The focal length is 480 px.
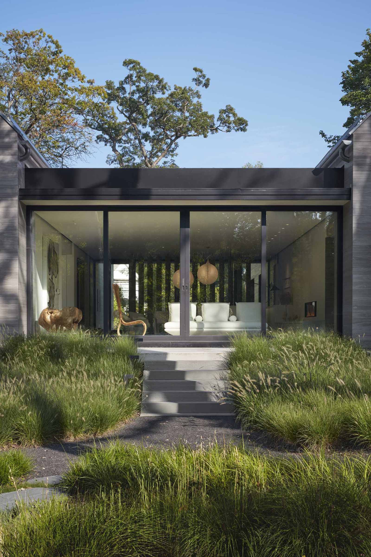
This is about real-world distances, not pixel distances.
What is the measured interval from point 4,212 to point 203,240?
3.53 m

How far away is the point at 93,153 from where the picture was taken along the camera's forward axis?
21.3m

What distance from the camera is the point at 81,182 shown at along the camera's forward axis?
862 cm

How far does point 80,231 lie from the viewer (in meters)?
9.28

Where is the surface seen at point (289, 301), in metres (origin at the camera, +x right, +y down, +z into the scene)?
(1.94, 0.42, 8.91)

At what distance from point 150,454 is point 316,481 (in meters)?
1.06

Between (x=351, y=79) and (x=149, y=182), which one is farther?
(x=351, y=79)

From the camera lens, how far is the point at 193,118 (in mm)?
22906

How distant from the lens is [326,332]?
27.6 feet

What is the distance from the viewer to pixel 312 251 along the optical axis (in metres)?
9.12

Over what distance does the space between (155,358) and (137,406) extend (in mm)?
1947

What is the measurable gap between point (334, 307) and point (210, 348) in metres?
2.44

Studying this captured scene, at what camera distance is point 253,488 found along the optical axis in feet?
8.36

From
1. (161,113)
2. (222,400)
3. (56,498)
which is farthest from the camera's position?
(161,113)

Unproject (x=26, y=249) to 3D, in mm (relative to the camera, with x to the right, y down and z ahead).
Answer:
(-2888, -534, 8656)

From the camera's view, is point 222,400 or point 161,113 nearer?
point 222,400

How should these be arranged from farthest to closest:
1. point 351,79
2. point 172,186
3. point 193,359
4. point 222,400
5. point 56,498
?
point 351,79 > point 172,186 > point 193,359 > point 222,400 > point 56,498

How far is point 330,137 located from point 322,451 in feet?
67.4

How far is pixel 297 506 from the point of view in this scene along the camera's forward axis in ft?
7.34

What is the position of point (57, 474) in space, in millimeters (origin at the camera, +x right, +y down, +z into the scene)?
(-912, 1396, 3389)

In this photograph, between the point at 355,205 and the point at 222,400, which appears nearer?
the point at 222,400

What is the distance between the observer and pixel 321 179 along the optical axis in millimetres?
8734

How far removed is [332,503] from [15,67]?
65.6 feet
